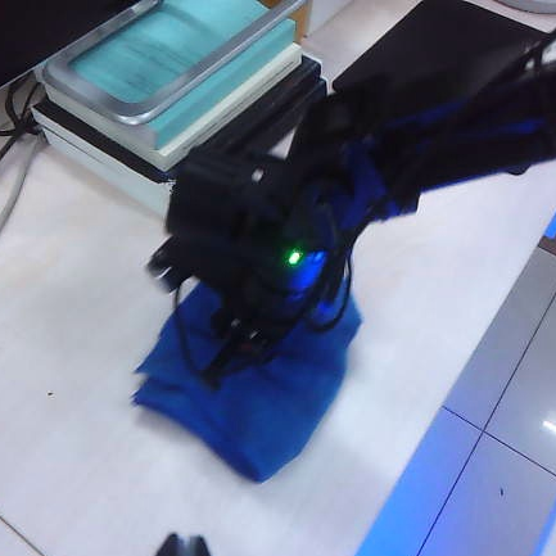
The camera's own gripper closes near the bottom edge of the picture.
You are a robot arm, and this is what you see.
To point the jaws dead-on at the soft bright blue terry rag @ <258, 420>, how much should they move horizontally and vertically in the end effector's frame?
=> The in-plane displacement from the gripper axis to the soft bright blue terry rag @ <258, 420> amounts to 0.8 inches to the right and 9.9 inches down.
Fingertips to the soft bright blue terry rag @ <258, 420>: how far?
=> Around 16.5 inches to the soft bright blue terry rag @ <258, 420>.
